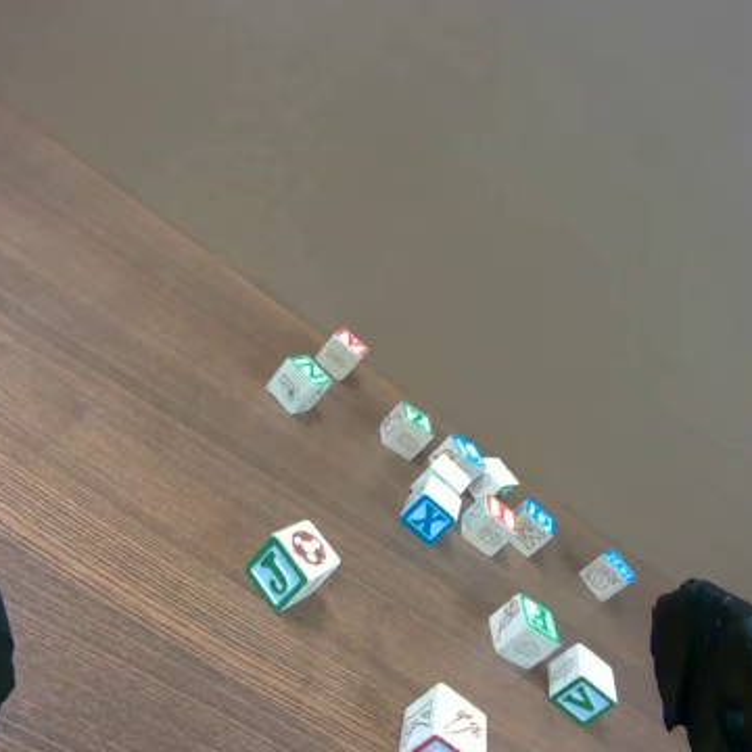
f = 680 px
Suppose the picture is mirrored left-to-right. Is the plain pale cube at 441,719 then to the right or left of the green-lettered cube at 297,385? Left.
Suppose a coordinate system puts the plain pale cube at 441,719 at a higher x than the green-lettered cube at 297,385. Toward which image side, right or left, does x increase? Right.
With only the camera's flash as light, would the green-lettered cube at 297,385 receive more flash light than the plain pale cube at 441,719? No.
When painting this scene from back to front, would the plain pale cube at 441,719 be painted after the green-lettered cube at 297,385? Yes.
